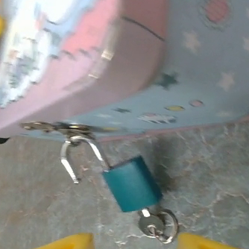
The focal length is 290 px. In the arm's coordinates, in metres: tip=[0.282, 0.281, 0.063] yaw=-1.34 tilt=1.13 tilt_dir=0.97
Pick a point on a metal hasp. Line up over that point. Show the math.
Metal hasp: at (75, 130)
Where the gripper would land: (228, 240)
Gap right in the image ≈ -0.049 m
Gap up in the image ≈ 0.050 m
Image right, in the arm's axes = (cos(yaw), sin(yaw)) = (cos(-1.34), sin(-1.34)) = (0.229, -0.973)
Image up, in the arm's axes = (-sin(yaw), cos(yaw)) = (0.973, 0.229)
Move = gap right × image right + gap up × image up = -0.049 × (0.229, -0.973) + 0.050 × (0.973, 0.229) = (0.037, 0.059) m
Target = tip + move = (0.282, 0.281) + (0.037, 0.059) = (0.319, 0.340) m
Distance to move = √(0.037² + 0.059²) = 0.070 m
Lined up before moving (within 0.02 m)? 0.070 ≥ 0.02, so no
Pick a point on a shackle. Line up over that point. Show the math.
Shackle: at (81, 156)
Where the gripper would land: (228, 240)
Gap right in the image ≈ -0.135 m
Gap up in the image ≈ 0.058 m
Image right, in the arm's axes = (cos(yaw), sin(yaw)) = (cos(-1.34), sin(-1.34)) = (0.229, -0.973)
Image up, in the arm's axes = (-sin(yaw), cos(yaw)) = (0.973, 0.229)
Move = gap right × image right + gap up × image up = -0.135 × (0.229, -0.973) + 0.058 × (0.973, 0.229) = (0.026, 0.145) m
Target = tip + move = (0.282, 0.281) + (0.026, 0.145) = (0.308, 0.426) m
Distance to move = √(0.026² + 0.145²) = 0.147 m
Lined up before moving (within 0.02 m)? 0.147 ≥ 0.02, so no
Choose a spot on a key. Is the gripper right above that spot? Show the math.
Key: at (150, 218)
Where the gripper would land: (228, 240)
Gap right in the image ≈ -0.041 m
Gap up in the image ≈ 0.009 m
Image right, in the arm's axes = (cos(yaw), sin(yaw)) = (cos(-1.34), sin(-1.34)) = (0.229, -0.973)
Image up, in the arm's axes = (-sin(yaw), cos(yaw)) = (0.973, 0.229)
Move = gap right × image right + gap up × image up = -0.041 × (0.229, -0.973) + 0.009 × (0.973, 0.229) = (-0.001, 0.042) m
Target = tip + move = (0.282, 0.281) + (-0.001, 0.042) = (0.281, 0.323) m
Distance to move = √((-0.001)² + 0.042²) = 0.042 m
Lined up (within 0.02 m)? 0.042 ≥ 0.02, so no
